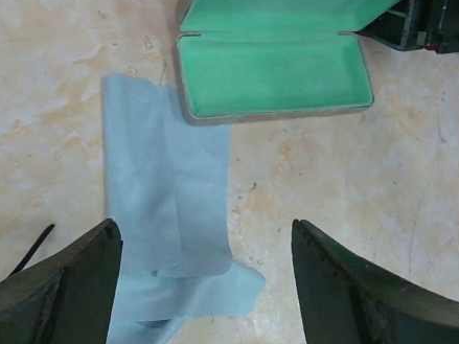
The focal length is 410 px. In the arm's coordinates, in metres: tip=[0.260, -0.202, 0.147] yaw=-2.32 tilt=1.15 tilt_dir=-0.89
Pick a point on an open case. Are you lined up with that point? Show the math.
Open case: at (277, 73)
Going straight down, the gripper lands at: (151, 254)
Error right in the image: about 0.097 m
Error up in the image: about 0.144 m
Image right, in the arm's axes = (cos(yaw), sin(yaw)) = (cos(-2.32), sin(-2.32)) = (-0.681, -0.732)
Image up, in the arm's axes = (-sin(yaw), cos(yaw)) = (0.732, -0.681)
Move = error right * image right + error up * image up = 0.097 * (-0.681, -0.732) + 0.144 * (0.732, -0.681) = (0.039, -0.169) m
New position = tip + move = (0.260, -0.202) + (0.039, -0.169) = (0.299, -0.371) m
Distance to move = sqrt(0.039^2 + (-0.169)^2) = 0.173 m
Lined up (within 0.02 m)? 0.173 >= 0.02, so no
